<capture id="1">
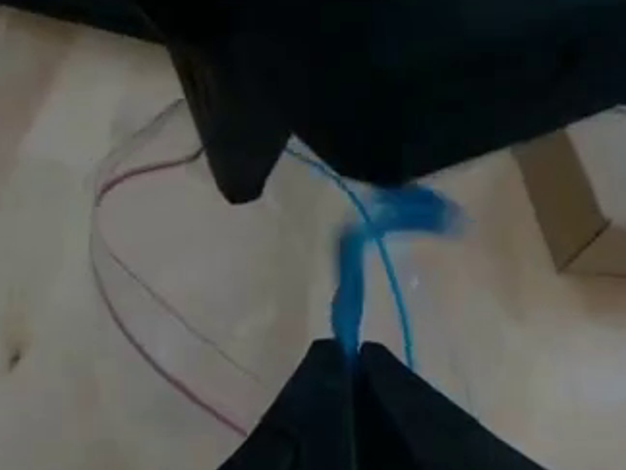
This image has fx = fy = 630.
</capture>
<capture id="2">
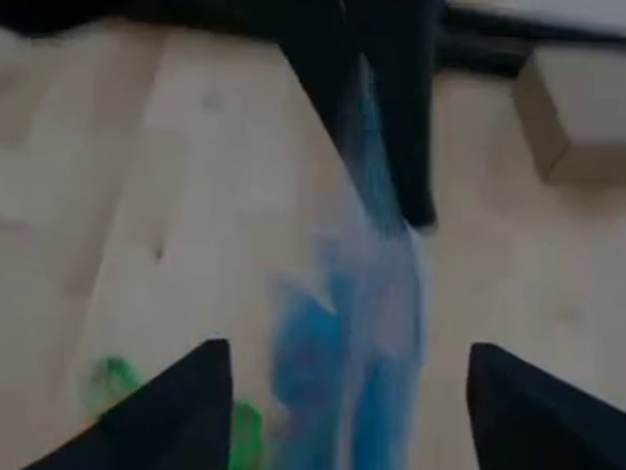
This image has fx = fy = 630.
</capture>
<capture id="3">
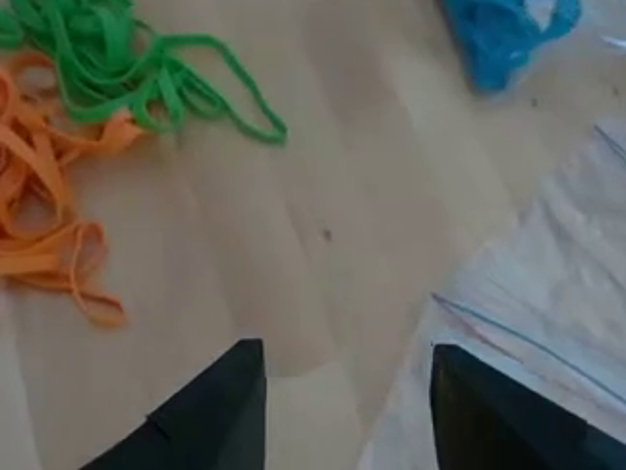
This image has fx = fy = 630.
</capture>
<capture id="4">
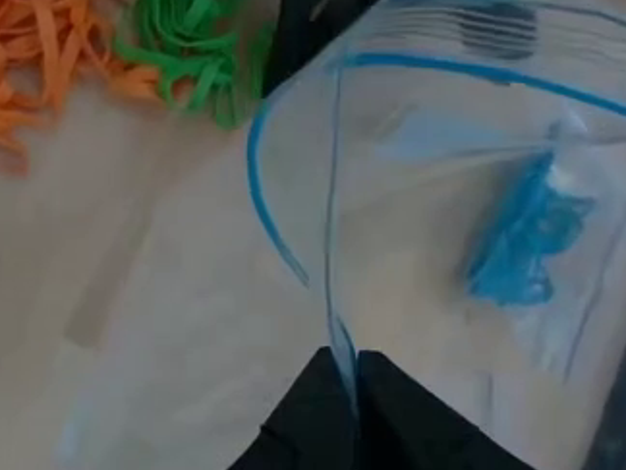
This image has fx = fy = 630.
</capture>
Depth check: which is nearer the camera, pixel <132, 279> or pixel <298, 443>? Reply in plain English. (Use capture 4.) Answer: Pixel <298, 443> sits closer.
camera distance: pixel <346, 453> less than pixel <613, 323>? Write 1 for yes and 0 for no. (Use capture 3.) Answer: 1
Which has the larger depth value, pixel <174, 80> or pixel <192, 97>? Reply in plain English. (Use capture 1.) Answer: Pixel <174, 80> is further away.
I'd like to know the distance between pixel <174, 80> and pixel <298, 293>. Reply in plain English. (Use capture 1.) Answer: I'd say 18 cm.
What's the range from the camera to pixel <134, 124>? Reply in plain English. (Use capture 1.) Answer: About 38 cm.
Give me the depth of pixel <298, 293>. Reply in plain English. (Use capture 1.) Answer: 34 cm or so.
